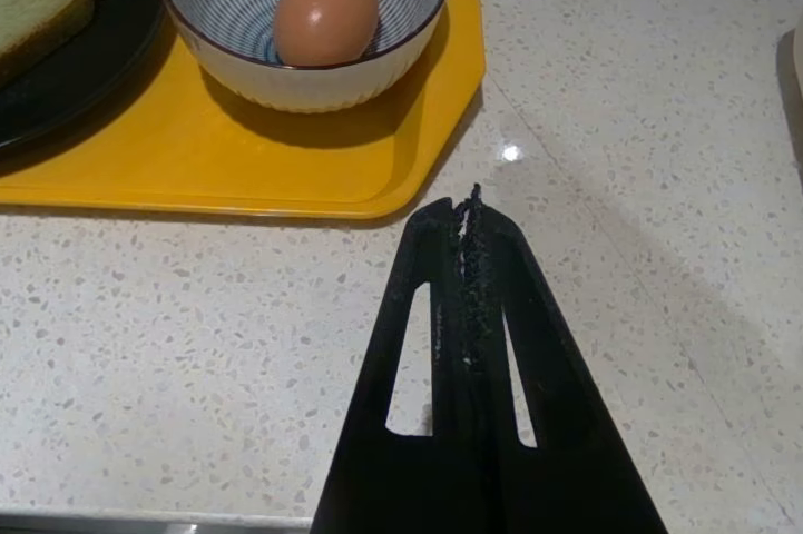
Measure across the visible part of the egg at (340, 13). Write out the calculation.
True size ~ 4.3 cm
Edge pixels: (275, 13), (379, 13)
Size in pixels = 379 - 275 = 104 px
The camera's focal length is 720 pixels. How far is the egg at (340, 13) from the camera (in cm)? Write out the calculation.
Distance = focal length * true size / size in pixels = 720 * 4.3 / 104 = 29.8 cm
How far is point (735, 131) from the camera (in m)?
0.34
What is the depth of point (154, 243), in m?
0.29
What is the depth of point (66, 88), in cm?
30.3
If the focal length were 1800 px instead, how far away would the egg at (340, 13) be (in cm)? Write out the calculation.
Distance = focal length * true size / size in pixels = 1800 * 4.3 / 104 = 74.4 cm
